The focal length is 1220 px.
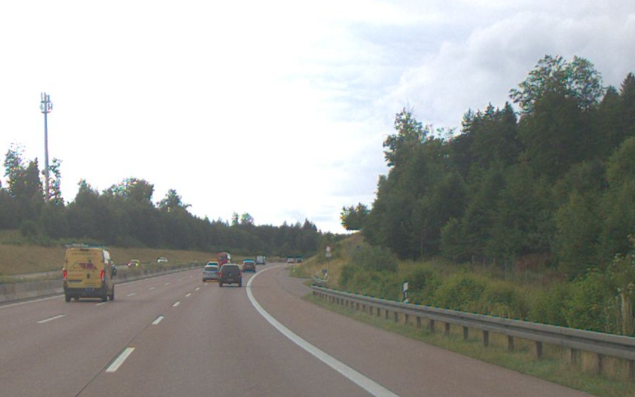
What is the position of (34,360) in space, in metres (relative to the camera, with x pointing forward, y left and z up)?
(20.75, 4.92, -2.68)

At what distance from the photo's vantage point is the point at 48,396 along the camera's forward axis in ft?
48.2

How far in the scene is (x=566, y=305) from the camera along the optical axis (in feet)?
88.9

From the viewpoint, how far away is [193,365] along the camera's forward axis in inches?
796

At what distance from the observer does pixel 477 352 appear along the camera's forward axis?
79.1 feet

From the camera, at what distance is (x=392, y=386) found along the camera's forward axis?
55.7 feet

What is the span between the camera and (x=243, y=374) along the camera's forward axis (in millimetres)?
18583

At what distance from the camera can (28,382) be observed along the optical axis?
16.5m

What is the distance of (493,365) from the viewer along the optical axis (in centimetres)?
2110

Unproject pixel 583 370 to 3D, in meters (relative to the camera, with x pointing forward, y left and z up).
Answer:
(18.85, -4.05, -2.50)

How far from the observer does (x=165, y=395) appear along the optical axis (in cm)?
1519

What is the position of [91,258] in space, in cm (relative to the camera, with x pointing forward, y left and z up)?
(5617, 1056, -265)
